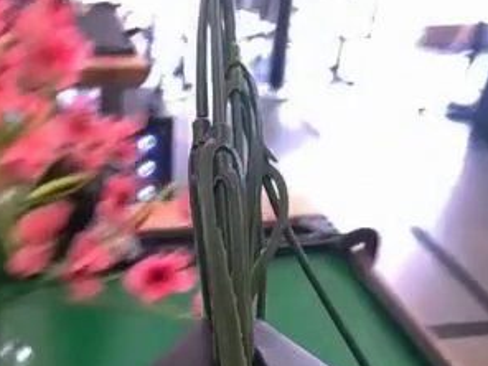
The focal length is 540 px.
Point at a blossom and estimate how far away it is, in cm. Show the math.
Location: (160, 277)
Edges: (152, 256), (165, 296)
Size in the image = √((165 − 152)² + (296 − 256)²) = 42 px
Real size ≈ 2.6 cm
Distance from the camera = focal length × real size ÷ size in the image = 540 × 2.6 ÷ 42 = 33.4 cm
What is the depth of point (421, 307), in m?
2.072
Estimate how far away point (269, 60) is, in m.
4.285
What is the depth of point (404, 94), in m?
4.237
